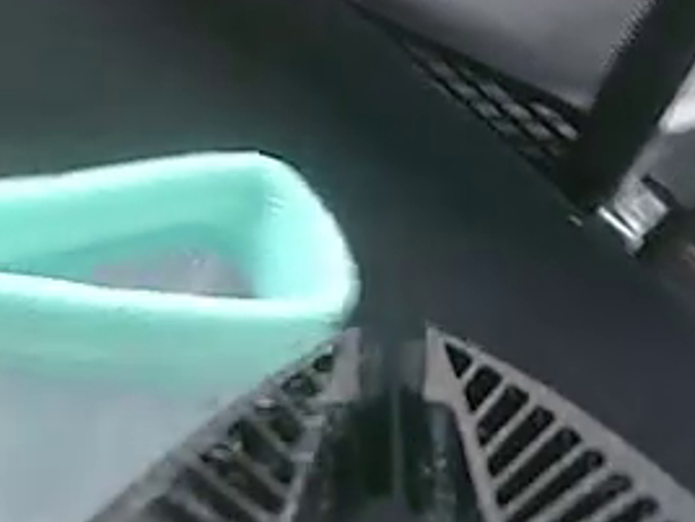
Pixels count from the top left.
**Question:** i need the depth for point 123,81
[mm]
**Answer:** 474 mm.

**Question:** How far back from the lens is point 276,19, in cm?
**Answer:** 52.7 cm.

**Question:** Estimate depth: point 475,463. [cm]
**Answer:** 11.6 cm.

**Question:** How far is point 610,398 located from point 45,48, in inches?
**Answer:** 10.1 in.

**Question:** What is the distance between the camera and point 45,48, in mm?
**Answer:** 473 mm.

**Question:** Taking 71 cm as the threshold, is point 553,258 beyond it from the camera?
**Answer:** No.

